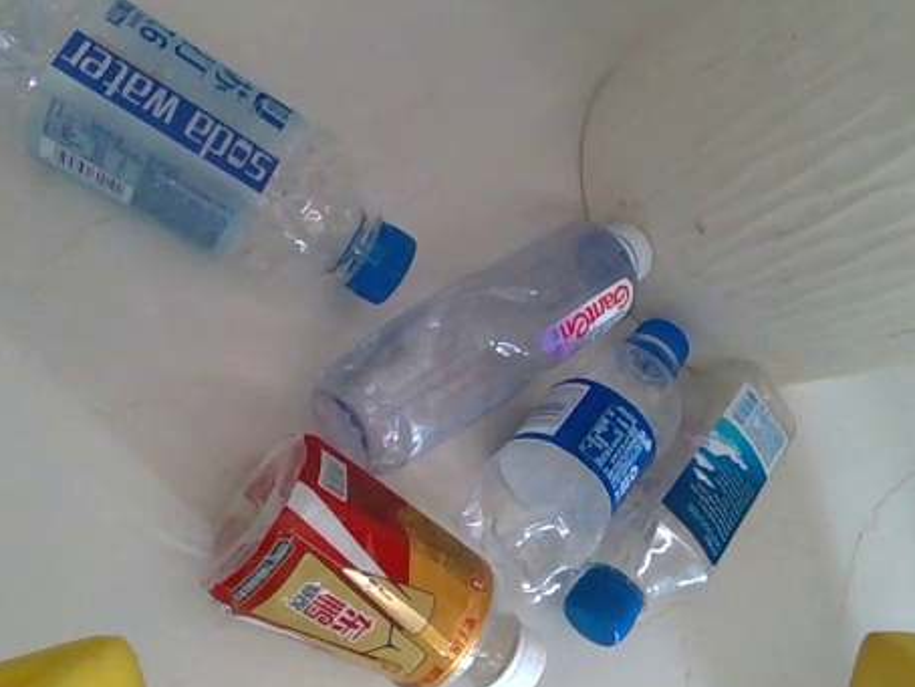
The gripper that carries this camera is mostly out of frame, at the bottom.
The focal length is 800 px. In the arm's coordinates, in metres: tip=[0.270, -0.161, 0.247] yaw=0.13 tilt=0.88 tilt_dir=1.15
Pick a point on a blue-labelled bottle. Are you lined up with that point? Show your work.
Blue-labelled bottle: pixel (111, 99)
Spot straight below the gripper: (157, 626)
Error right in the picture ~ -0.040 m
Error up in the picture ~ 0.168 m
Picture right, in the arm's axes = (cos(yaw), sin(yaw)) = (cos(0.13), sin(0.13)) = (0.992, 0.130)
Picture up, in the arm's axes = (-sin(yaw), cos(yaw)) = (-0.130, 0.992)
Move = error right * picture right + error up * picture up = -0.040 * (0.992, 0.130) + 0.168 * (-0.130, 0.992) = (-0.062, 0.161) m
New position = tip + move = (0.270, -0.161) + (-0.062, 0.161) = (0.208, 0.000) m
Length of the move = sqrt((-0.062)**2 + 0.161**2) = 0.173 m
Lined up (within 0.02 m)? 0.173 >= 0.02, so no
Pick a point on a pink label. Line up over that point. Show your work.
Pink label: pixel (587, 321)
Spot straight below the gripper: (157, 626)
Error right in the picture ~ 0.158 m
Error up in the picture ~ 0.126 m
Picture right, in the arm's axes = (cos(yaw), sin(yaw)) = (cos(0.13), sin(0.13)) = (0.992, 0.130)
Picture up, in the arm's axes = (-sin(yaw), cos(yaw)) = (-0.130, 0.992)
Move = error right * picture right + error up * picture up = 0.158 * (0.992, 0.130) + 0.126 * (-0.130, 0.992) = (0.140, 0.146) m
New position = tip + move = (0.270, -0.161) + (0.140, 0.146) = (0.410, -0.015) m
Length of the move = sqrt(0.140**2 + 0.146**2) = 0.202 m
Lined up to begin with (within 0.02 m)? 0.202 >= 0.02, so no
